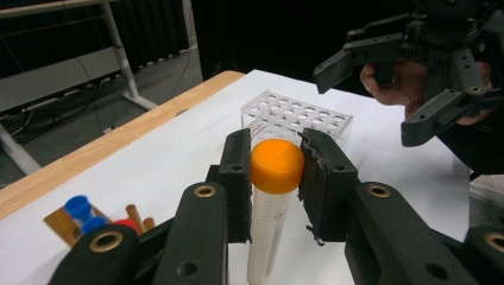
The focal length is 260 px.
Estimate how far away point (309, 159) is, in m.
0.09
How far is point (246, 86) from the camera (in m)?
0.63
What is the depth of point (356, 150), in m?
0.43
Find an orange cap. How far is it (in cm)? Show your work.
Position in the image: (276, 164)
Opposite edges: (277, 138), (277, 194)
Size in pixels = 194 − 138 = 56 px
True size ≈ 2.1 cm
Depth = focal length × true size / size in pixels = 260 × 2.1 / 56 = 9.8 cm
